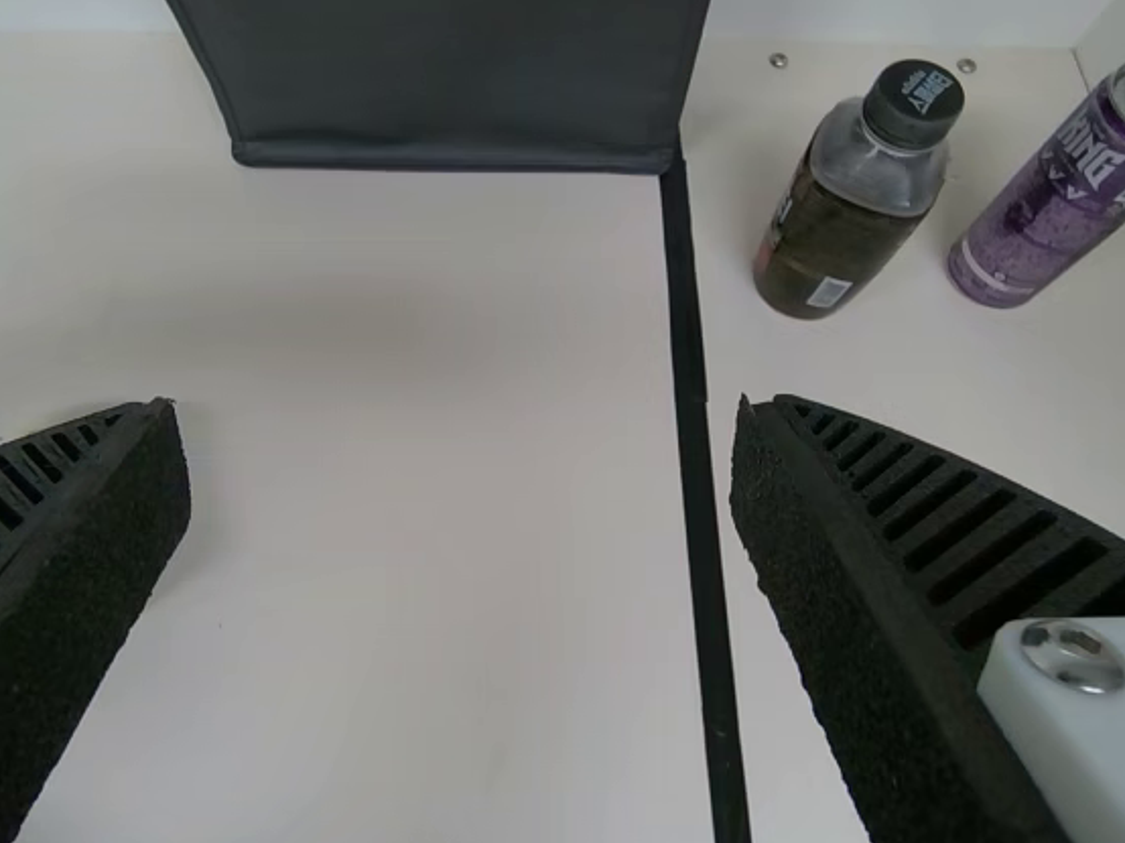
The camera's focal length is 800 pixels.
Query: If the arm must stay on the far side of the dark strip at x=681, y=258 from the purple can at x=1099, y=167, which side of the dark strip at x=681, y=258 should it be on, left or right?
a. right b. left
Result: b
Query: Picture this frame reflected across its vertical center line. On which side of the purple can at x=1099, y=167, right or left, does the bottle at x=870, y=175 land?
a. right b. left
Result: a
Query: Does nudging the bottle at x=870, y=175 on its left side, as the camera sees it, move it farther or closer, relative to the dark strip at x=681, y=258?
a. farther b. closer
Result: a
